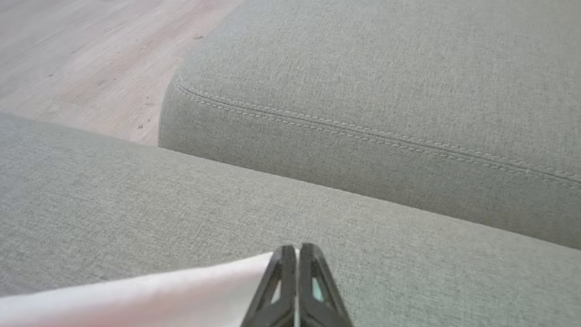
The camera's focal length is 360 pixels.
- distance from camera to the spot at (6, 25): 137.9 cm
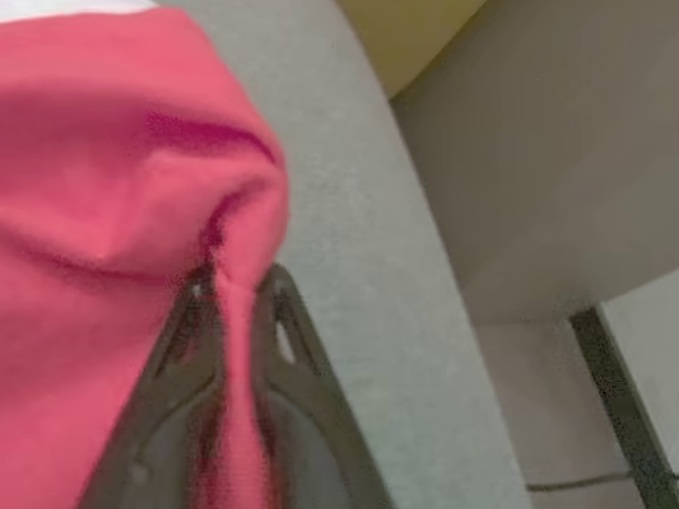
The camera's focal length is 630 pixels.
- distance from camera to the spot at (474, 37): 55.2 cm
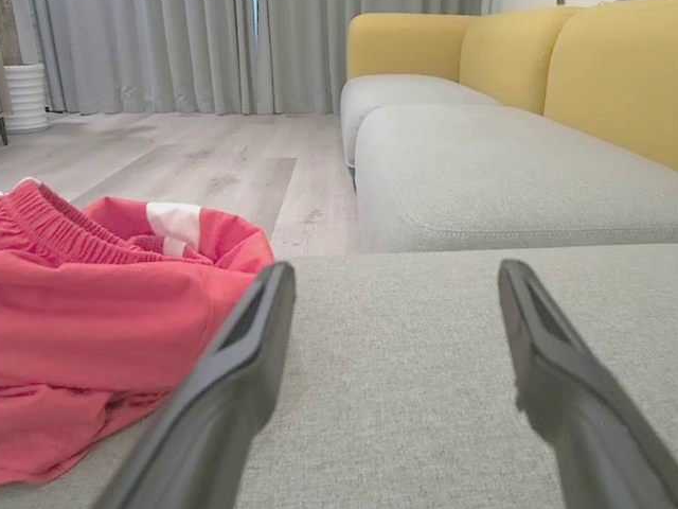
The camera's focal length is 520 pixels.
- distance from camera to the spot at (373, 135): 130.0 cm
